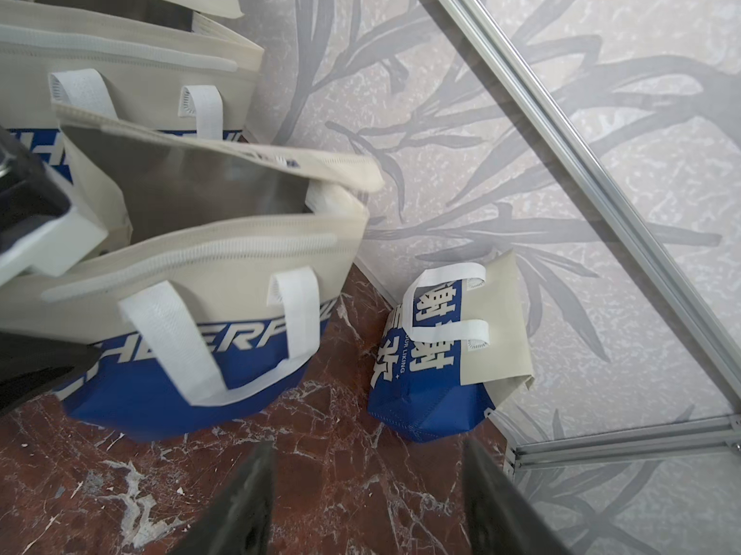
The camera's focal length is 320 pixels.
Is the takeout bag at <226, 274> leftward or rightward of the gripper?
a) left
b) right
a
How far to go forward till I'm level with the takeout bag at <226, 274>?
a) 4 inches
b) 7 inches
a
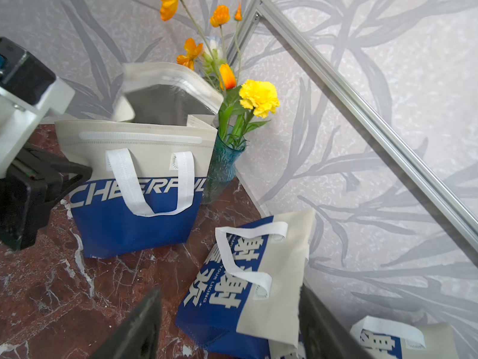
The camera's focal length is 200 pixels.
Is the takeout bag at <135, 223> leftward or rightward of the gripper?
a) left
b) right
a
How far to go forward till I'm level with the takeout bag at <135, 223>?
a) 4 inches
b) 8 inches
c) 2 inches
b
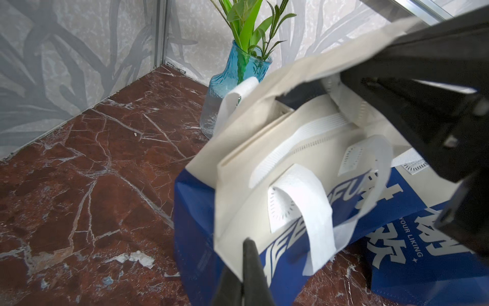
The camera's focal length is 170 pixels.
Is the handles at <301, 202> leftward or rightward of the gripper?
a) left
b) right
b
